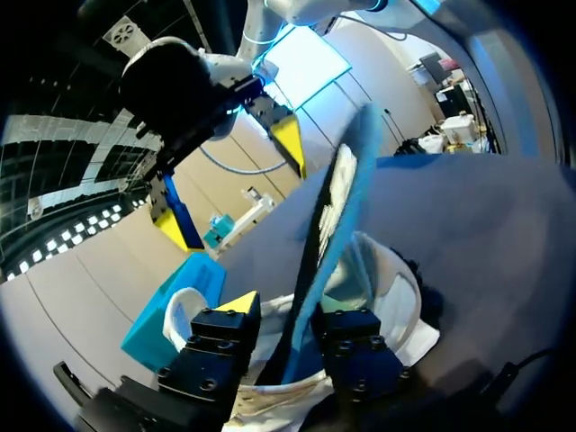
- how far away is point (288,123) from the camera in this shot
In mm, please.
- ~112 mm
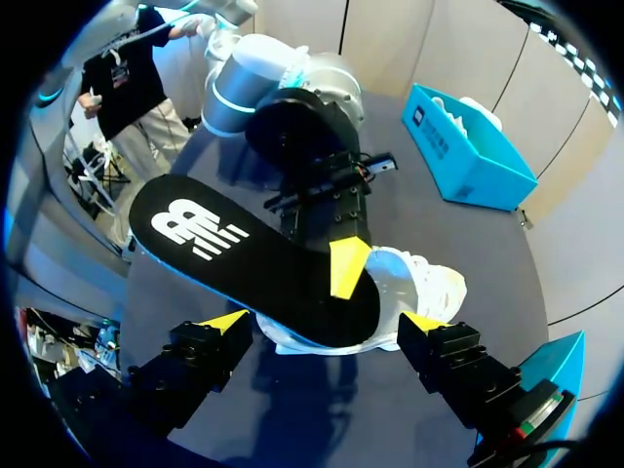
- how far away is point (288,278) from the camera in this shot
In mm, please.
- ~114 mm
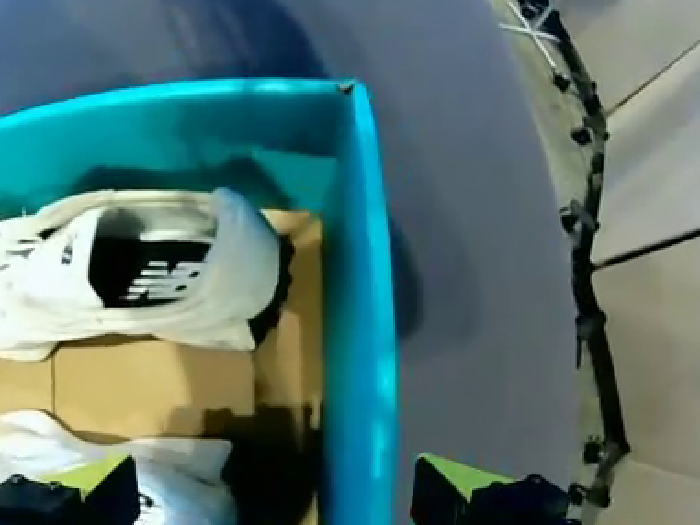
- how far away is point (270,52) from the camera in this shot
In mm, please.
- ~334 mm
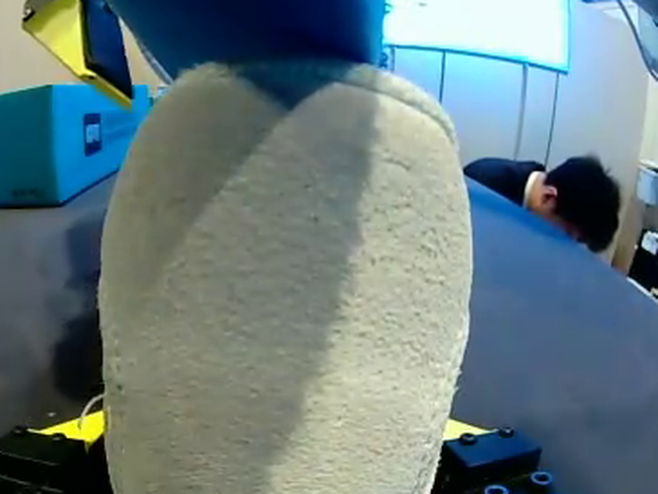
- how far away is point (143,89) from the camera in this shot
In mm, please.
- ~593 mm
